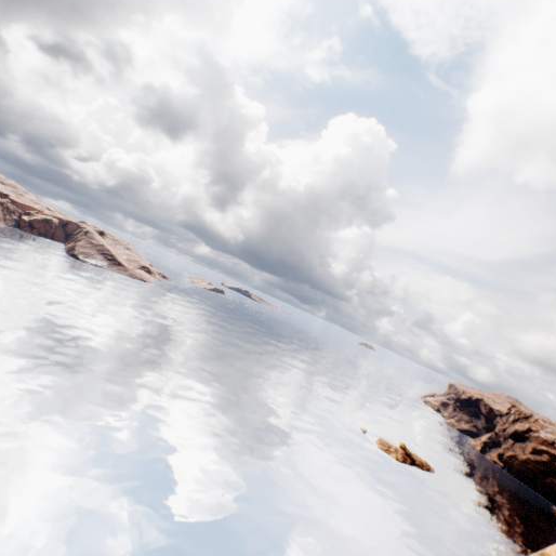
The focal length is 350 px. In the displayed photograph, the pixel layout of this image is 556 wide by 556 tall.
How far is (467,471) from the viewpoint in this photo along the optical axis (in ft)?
239

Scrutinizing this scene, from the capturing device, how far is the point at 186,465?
33.7 meters

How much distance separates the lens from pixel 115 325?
215 feet

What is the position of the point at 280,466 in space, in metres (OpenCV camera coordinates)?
(0.28, 22.01, 41.30)

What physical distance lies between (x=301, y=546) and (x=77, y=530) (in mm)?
17679

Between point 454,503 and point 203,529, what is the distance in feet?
144

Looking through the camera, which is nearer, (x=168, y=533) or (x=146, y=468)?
(x=168, y=533)

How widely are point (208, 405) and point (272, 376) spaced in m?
30.4

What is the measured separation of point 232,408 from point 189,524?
2460 cm

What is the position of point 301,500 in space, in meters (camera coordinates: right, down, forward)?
(2.35, 22.79, 36.51)

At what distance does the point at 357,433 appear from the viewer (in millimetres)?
65549

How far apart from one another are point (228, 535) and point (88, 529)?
10338mm

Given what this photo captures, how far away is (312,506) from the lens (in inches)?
1426

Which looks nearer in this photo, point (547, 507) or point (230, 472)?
point (230, 472)

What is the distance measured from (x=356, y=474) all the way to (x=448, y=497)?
18.0 m

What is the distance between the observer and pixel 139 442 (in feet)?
111

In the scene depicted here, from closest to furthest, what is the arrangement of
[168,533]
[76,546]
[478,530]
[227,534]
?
[76,546], [168,533], [227,534], [478,530]

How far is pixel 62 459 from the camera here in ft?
90.3

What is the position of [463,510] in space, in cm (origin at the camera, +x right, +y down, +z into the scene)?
(2699, 3385, 5232)

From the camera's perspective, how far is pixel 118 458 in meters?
30.5

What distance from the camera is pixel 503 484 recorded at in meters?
74.8

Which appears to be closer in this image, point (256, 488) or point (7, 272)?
point (256, 488)

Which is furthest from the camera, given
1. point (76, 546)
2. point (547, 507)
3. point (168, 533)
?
point (547, 507)
